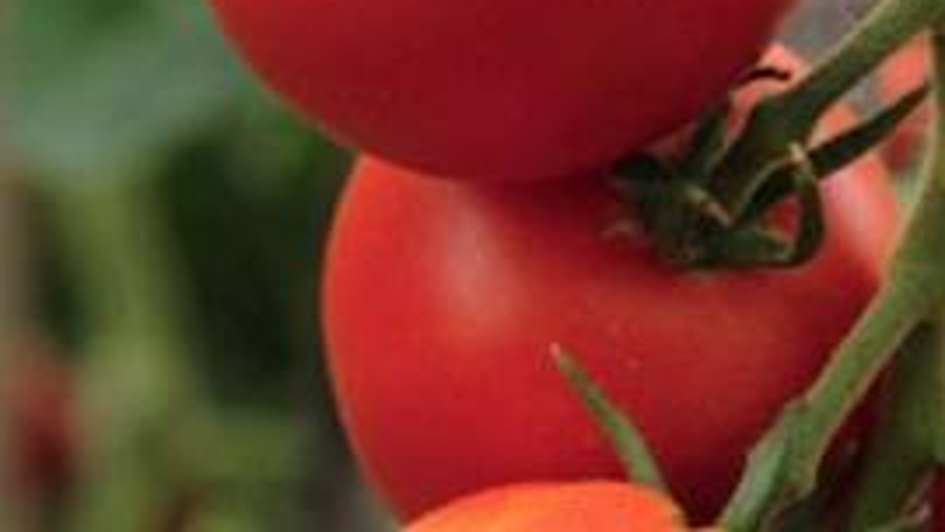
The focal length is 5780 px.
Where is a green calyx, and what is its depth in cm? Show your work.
Location: (747, 183)
Opposite edges: (638, 225), (925, 99)
Apparent span = √((925 − 638)² + (225 − 99)²) = 313 px
Real span ≈ 3.1 cm
Distance from the camera = focal length × real span ÷ apparent span = 5780 × 3.1 ÷ 313 = 57.2 cm
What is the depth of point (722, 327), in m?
0.568
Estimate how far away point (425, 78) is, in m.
0.539
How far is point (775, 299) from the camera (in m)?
0.573
